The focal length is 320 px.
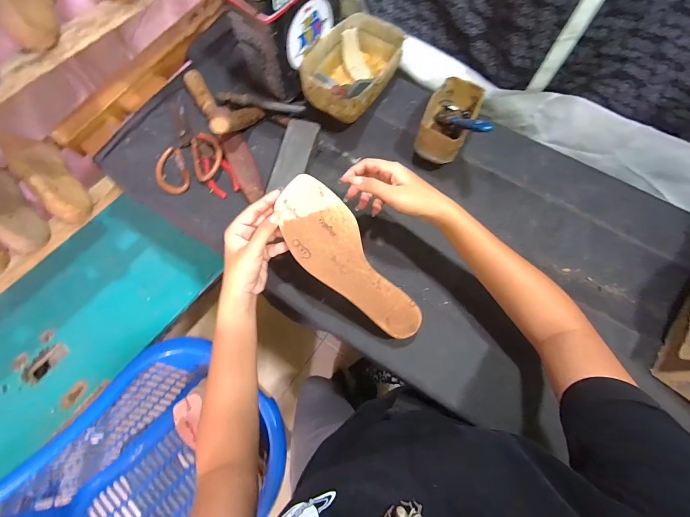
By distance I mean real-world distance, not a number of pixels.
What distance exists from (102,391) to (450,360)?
2.268ft

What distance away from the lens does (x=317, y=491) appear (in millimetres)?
262

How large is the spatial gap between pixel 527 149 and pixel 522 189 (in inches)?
3.04

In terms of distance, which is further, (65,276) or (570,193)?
(65,276)

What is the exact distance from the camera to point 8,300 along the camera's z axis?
2.279 feet

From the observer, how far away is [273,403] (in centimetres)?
66.6

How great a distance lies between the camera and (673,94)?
55.8cm

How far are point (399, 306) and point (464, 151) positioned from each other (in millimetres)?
324

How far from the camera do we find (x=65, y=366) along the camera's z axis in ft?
2.249

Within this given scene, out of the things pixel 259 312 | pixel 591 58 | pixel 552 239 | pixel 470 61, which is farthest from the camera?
pixel 259 312

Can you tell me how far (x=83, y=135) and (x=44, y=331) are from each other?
462 millimetres

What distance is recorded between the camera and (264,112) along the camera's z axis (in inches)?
23.58

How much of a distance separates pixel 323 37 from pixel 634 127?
61.2 cm

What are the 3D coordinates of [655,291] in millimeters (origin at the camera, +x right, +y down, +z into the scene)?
(469, 50, 484)

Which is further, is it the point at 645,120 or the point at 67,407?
the point at 67,407

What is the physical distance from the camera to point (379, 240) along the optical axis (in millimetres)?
495

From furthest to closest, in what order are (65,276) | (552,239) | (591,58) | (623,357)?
(65,276)
(591,58)
(552,239)
(623,357)

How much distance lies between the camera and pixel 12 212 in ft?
1.581

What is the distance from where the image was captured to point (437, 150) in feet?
1.644

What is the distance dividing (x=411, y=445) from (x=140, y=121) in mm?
665

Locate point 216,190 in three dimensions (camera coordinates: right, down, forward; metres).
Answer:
(-0.209, -0.111, 0.520)

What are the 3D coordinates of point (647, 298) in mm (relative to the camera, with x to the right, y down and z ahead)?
(459, 60, 486)
